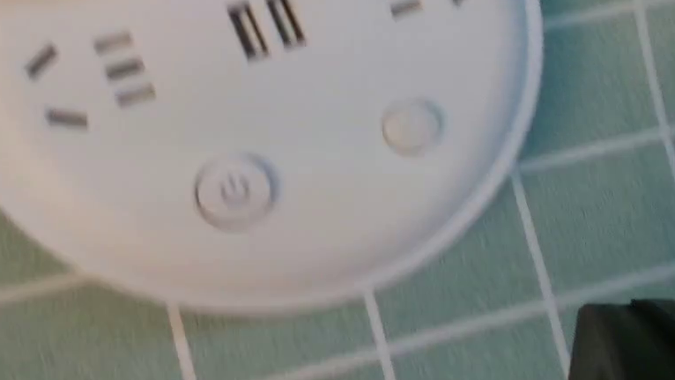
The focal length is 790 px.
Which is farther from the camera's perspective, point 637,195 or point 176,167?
point 637,195

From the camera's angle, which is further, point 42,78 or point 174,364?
point 174,364

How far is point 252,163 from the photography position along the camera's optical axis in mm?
169

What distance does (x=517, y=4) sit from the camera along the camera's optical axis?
0.616 feet

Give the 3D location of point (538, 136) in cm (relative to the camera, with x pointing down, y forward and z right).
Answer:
(-1.5, 22.1, 5.6)

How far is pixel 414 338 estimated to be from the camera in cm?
21.1

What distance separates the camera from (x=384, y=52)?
0.580 feet

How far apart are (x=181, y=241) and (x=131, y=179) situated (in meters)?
0.017

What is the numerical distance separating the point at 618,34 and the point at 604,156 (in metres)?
0.035

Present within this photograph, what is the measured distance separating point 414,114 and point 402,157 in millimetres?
10

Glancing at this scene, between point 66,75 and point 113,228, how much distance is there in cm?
3.3

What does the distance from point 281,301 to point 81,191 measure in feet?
0.159

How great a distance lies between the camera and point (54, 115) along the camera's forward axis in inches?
6.31

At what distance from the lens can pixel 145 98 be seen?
0.538 ft

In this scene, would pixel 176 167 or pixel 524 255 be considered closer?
pixel 176 167

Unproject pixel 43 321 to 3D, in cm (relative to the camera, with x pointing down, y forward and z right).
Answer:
(3.1, 18.9, -6.9)

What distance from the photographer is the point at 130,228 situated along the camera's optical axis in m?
0.165

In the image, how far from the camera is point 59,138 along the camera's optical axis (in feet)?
0.526

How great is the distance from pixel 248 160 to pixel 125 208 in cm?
2.7

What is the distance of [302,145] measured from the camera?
0.172 meters

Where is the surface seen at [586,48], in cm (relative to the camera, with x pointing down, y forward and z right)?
(-4.0, 22.5, 7.0)
